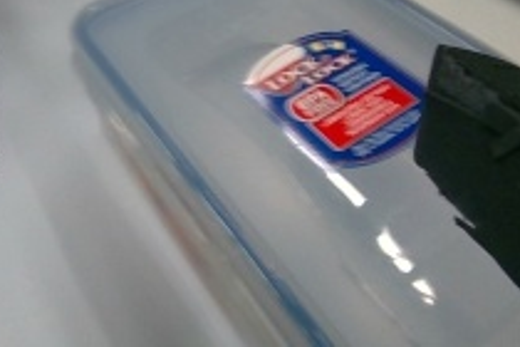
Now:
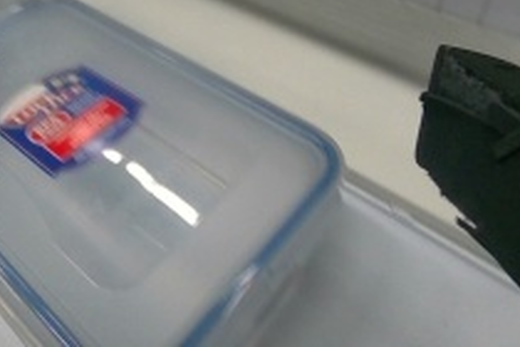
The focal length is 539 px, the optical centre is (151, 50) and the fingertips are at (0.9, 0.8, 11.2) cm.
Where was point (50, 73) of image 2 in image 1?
[307, 33]
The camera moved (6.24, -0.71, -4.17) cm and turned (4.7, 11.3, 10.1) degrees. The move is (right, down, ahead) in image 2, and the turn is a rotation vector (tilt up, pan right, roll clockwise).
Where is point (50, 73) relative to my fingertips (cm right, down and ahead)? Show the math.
In image 1: (307, 33)
Lens distortion: small
Corrected for the turn = (307, 33) rotated by (-4.7, -11.3, -10.1) degrees = (196, 60)
Shift in x = 196 - 50 = 146 px
Pixels from centre = 196 - 151 = 45 px
Depth = (focal length * move right - pixels from centre * move ahead) / shift = (539 * 6.24 - 45 * (-4.17)) / 146 = (3363.36 - (-187.65)) / 146 = 3551.01 / 146 = 24.3 cm
Right of the camera = (x - centre x) * depth / focal length = (50 - 151) * 24.3 / 539 = -4.6 cm
Down from the camera = (y - centre y) * depth / focal length = (73 - 50) * 24.3 / 539 = 1.0 cm
Offset = (right, down, depth) - fingertips = (-4.6, 1.0, 24.3) - (0.9, 0.8, 11.2) = (-5.5, 0.2, 13.1) cm
If I closed now, would that point be between the fingertips? no
